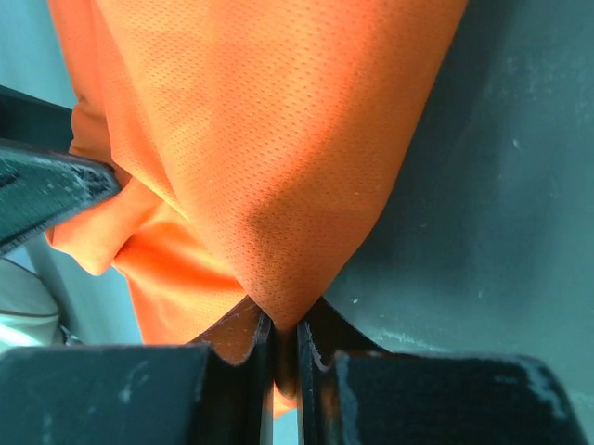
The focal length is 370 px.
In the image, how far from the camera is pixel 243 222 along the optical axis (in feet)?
0.308

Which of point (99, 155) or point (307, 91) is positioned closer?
point (307, 91)

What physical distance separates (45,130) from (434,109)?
0.669 feet

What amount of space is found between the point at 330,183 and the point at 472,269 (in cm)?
5.3

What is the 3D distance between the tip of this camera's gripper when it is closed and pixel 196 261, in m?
0.038

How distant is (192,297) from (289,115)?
0.304 ft

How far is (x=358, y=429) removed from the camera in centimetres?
3.0

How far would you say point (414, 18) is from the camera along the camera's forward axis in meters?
0.077

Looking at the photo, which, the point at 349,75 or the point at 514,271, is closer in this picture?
the point at 349,75

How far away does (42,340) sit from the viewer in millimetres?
461

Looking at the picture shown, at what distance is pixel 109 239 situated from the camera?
0.532 feet

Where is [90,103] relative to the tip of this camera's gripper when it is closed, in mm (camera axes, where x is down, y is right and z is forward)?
(-74, -87, 10)

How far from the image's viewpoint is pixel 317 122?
84 millimetres

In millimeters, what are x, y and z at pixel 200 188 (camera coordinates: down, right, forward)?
(-10, -26, 100)

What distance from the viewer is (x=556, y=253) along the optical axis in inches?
3.62

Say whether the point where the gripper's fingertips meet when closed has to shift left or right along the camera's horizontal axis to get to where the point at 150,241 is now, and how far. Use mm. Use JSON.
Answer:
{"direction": "left", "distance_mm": 61}

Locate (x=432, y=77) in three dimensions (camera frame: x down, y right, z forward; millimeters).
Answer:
(-37, 33, 89)

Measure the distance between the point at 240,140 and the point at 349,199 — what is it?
0.031 m

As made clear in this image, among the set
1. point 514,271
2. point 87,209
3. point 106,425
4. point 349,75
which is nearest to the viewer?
point 106,425

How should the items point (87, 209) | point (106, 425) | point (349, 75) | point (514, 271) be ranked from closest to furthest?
point (106, 425) < point (349, 75) < point (514, 271) < point (87, 209)

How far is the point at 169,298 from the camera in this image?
0.519ft

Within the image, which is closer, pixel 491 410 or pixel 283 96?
pixel 491 410

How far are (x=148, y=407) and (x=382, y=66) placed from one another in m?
0.077

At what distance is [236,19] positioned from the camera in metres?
0.088

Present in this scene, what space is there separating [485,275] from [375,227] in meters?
0.037

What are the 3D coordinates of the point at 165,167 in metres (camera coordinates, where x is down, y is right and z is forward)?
(-0.018, -0.040, 0.111)

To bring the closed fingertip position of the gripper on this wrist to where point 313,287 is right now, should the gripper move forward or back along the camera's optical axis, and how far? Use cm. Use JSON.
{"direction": "back", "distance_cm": 4.9}
